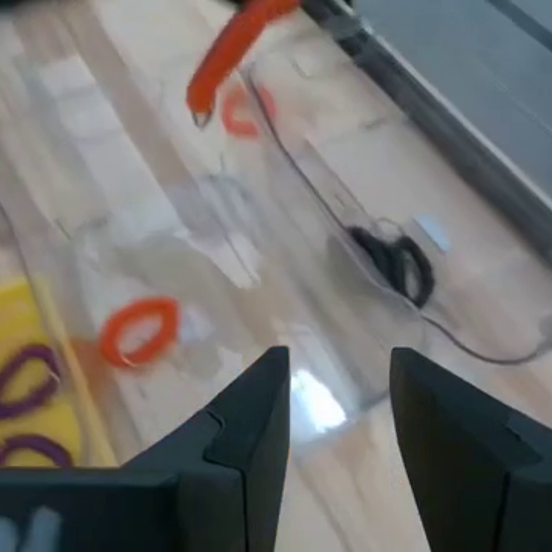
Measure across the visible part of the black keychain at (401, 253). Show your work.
Physical size ≈ 3.6 cm
Edge pixels: (379, 270), (416, 242)
Size in the image = √((416 - 379)² + (270 - 242)²) = 46 px
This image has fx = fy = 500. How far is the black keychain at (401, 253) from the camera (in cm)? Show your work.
Distance = focal length × physical size / size in the image = 500 × 3.6 / 46 = 39.1 cm
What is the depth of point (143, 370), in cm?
33.3
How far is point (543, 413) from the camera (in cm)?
32.5
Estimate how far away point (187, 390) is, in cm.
32.8
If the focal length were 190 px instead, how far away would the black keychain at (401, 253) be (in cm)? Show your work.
Distance = focal length × physical size / size in the image = 190 × 3.6 / 46 = 14.9 cm
